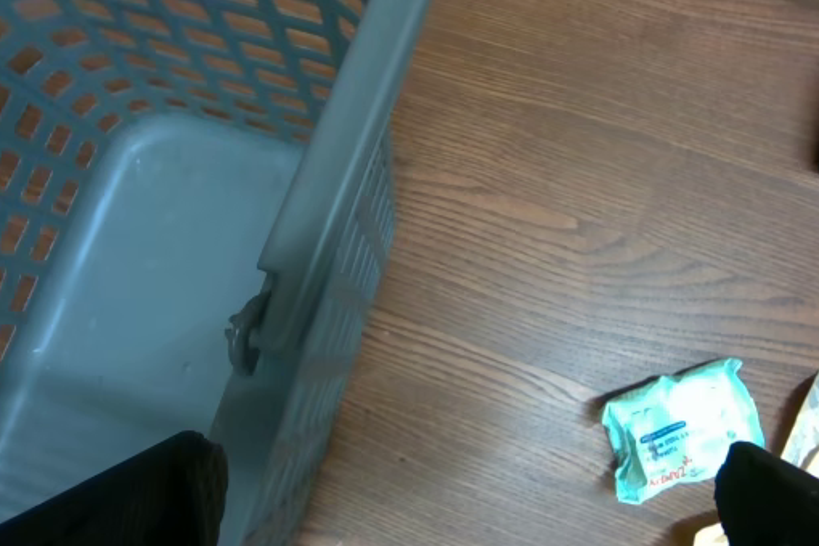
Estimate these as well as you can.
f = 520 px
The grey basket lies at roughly 382 mm from the camera.
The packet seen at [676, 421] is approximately 74 mm in width.
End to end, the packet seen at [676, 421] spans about 105 mm.
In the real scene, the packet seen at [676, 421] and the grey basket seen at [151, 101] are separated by 446 mm, point to point.
